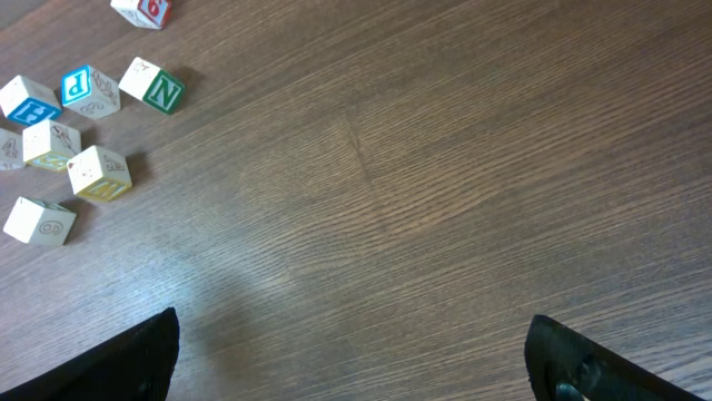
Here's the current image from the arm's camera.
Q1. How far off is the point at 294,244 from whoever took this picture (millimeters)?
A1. 256 mm

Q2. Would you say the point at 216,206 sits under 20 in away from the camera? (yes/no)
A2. Yes

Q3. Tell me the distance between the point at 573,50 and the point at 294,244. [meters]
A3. 0.229 m

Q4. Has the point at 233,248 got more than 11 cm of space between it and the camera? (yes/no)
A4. Yes

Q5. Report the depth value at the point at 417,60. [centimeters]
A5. 26.3 cm

